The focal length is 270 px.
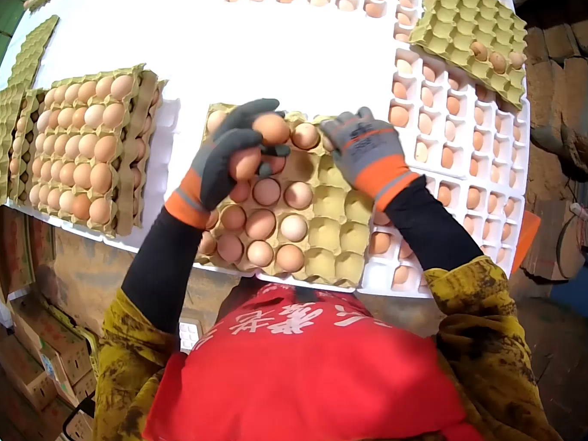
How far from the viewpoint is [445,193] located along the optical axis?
1.519 feet

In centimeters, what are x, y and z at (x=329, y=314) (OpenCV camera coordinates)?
(3.7, 10.3, 27.7)

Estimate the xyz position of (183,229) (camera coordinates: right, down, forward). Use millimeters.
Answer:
(-137, 10, 308)

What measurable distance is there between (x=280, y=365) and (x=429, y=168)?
0.414 meters

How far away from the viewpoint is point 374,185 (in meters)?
0.294

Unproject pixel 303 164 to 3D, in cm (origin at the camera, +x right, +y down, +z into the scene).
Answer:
(1.5, -9.0, 42.5)

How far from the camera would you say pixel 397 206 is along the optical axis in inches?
11.42

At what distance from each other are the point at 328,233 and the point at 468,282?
24.5cm

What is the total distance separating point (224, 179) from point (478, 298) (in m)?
0.323

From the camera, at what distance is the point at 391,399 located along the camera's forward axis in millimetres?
159

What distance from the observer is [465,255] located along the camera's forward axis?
0.260 m

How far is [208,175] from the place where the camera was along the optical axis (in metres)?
0.280

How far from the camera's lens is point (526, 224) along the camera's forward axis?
127.8cm

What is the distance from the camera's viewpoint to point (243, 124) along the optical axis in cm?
31.9

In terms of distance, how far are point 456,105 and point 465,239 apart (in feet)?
1.106

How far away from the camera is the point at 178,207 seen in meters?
0.290

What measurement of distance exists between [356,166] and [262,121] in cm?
13.0

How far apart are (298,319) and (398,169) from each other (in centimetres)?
20.6

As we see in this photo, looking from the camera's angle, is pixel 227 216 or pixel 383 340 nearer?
pixel 383 340
